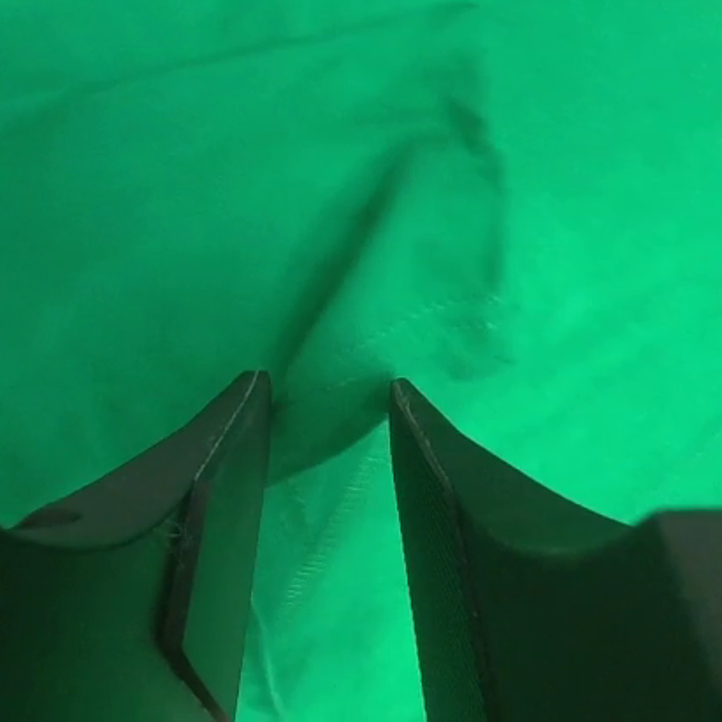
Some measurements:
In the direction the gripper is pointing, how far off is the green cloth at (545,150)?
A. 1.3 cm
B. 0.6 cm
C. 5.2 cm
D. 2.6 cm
C.
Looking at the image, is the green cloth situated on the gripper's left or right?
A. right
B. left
A.
